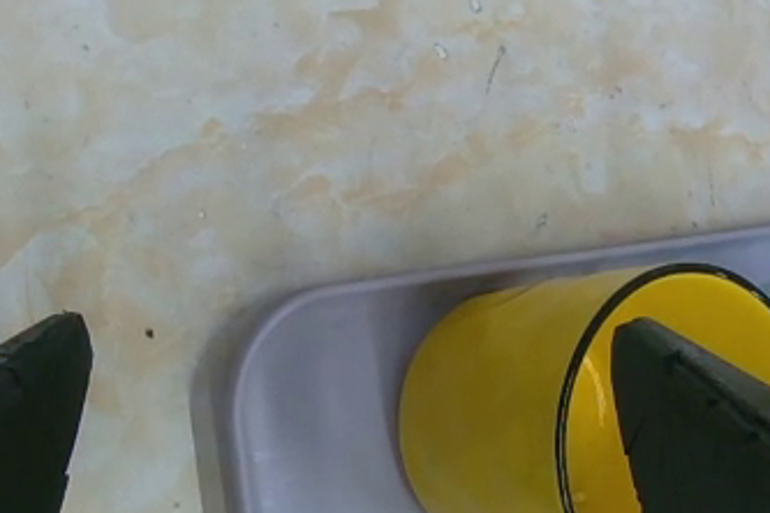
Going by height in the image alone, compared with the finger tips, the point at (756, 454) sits lower.
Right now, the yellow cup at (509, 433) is 3.3 inches from the gripper tips.
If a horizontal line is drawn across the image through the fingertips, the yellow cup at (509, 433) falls below it.
